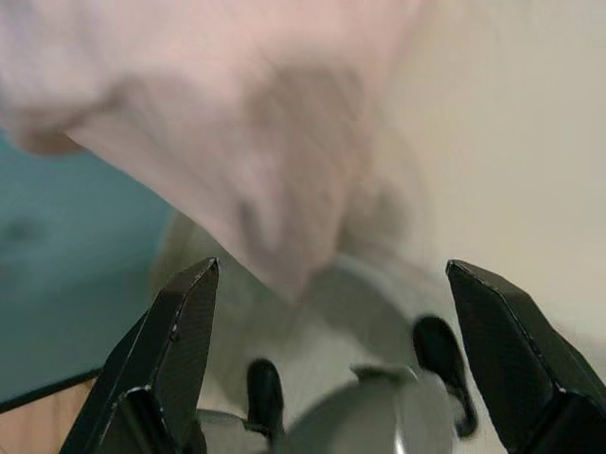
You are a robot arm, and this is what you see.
Which sits further from the lens, the point at (412,300) or the point at (120,352)?

The point at (412,300).

Estimate the camera's range to the point at (57,376). Use metres. No need to be exact.

0.81 m.

Who's closer to the camera, the point at (153,267) or the point at (150,318)?

The point at (150,318).

distance from camera to the point at (245,400), in metres? No need to be exact.

0.76 m.

Is the separation between the point at (541,374) and the camera under 0.1 m? Reply YES or NO.

YES.

